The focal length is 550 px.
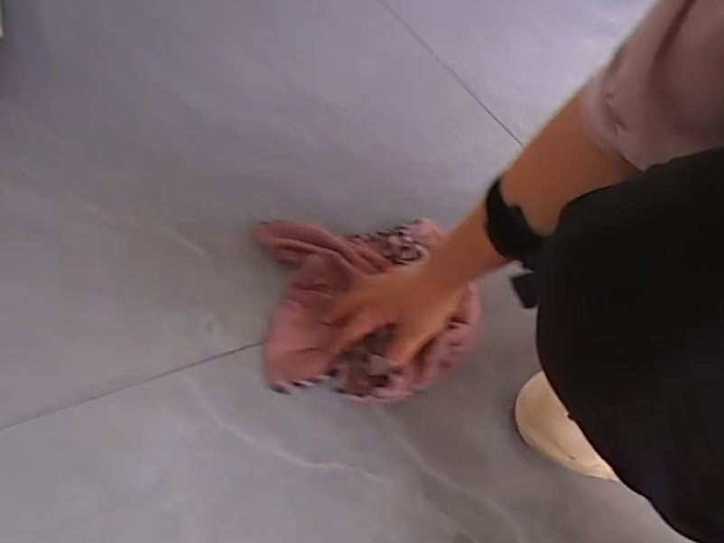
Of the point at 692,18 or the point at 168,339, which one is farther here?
the point at 168,339

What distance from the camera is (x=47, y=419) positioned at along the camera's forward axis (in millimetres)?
514

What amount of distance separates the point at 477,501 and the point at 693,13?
1.279 ft

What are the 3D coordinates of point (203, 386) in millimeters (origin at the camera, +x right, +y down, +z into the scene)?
(-154, 112, 532)

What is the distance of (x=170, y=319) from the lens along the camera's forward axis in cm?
57.9

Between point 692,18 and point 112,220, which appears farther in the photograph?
point 112,220

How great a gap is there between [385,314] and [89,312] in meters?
0.312

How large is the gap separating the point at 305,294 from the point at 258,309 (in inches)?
2.20

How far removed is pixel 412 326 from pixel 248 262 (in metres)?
0.227

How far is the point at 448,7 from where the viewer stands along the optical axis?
2.456 ft

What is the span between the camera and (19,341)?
1.778 ft

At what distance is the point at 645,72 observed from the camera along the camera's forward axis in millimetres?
281

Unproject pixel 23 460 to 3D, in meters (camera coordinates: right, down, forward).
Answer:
(-0.296, 0.166, 0.480)

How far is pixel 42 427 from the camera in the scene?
0.507 metres

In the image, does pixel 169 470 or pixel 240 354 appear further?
pixel 240 354

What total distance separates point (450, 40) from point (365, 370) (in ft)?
1.913

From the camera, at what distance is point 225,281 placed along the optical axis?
2.045 feet

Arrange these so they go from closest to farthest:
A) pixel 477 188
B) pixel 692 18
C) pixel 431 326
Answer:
pixel 692 18 < pixel 431 326 < pixel 477 188

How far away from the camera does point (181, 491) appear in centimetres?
46.7

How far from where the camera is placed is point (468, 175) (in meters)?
0.748

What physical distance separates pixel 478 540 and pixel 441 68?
0.761 m

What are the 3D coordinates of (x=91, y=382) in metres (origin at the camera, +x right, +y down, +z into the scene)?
(-0.265, 0.109, 0.539)

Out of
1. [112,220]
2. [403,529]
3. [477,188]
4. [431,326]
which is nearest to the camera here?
[403,529]
